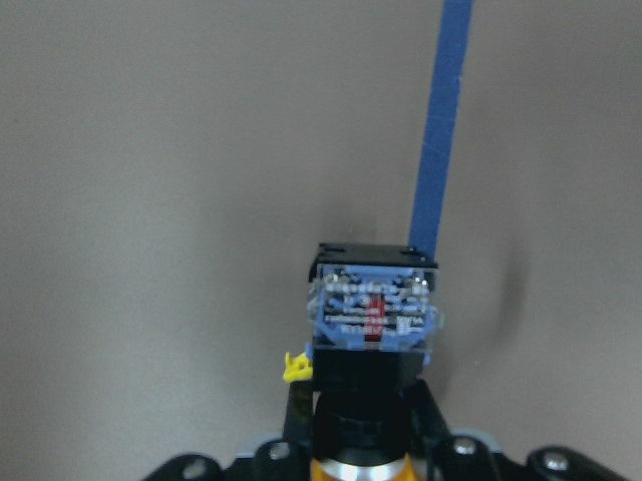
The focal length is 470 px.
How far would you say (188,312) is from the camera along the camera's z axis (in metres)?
0.17

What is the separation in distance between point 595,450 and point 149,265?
173mm

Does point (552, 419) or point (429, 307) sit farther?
point (552, 419)

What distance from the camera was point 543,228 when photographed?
0.16 m

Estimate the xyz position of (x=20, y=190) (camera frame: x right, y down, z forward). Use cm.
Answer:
(-10.9, -1.9, 16.7)

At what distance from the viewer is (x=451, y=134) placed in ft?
0.52

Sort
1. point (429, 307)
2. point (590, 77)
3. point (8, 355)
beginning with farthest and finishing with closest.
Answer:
point (8, 355), point (590, 77), point (429, 307)

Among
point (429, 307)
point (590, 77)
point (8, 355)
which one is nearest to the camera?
point (429, 307)

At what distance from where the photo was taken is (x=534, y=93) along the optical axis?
15.5 cm

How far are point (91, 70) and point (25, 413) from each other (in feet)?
0.43

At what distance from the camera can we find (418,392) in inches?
5.73

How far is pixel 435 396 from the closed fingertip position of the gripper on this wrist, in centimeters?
2.9

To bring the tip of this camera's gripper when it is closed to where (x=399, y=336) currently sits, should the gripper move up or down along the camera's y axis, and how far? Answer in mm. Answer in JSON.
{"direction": "up", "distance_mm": 32}

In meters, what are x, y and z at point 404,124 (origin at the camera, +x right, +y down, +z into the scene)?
(0.028, -0.040, 0.158)

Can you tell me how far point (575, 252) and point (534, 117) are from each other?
0.157 ft

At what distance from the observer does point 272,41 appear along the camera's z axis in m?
0.16

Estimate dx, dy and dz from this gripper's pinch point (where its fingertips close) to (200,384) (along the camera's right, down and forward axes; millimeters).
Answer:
(-57, -5, 11)

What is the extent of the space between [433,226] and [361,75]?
57 millimetres

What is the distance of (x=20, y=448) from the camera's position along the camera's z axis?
0.583ft

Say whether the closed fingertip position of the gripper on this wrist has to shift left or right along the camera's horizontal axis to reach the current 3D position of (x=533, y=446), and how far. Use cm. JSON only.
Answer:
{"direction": "right", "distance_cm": 6.4}

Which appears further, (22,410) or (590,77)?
(22,410)

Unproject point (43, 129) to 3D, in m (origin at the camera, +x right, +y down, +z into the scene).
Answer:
(-0.099, -0.040, 0.165)

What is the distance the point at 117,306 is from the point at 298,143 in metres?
0.09

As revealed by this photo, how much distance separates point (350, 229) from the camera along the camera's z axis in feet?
0.53

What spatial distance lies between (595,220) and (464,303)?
5.2cm

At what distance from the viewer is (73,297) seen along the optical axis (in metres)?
0.17
